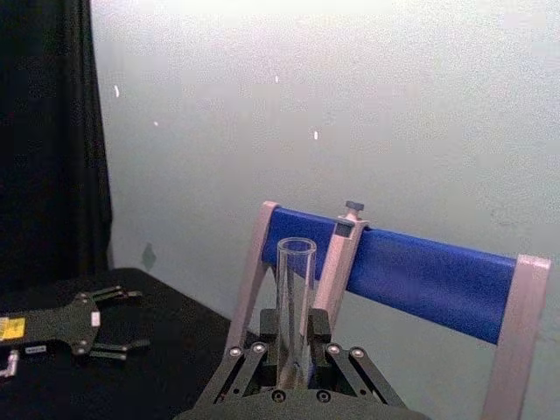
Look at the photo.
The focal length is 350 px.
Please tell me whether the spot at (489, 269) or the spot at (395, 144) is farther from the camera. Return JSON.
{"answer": "spot at (395, 144)"}
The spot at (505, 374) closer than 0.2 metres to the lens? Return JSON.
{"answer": false}
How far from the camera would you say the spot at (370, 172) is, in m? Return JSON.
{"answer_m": 0.455}
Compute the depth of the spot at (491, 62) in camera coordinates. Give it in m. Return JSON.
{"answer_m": 0.353}
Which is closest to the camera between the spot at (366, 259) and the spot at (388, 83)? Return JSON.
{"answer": "spot at (366, 259)"}
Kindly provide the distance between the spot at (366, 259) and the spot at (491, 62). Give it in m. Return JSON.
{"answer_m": 0.242}
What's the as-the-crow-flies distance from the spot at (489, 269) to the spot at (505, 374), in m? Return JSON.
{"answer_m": 0.078}
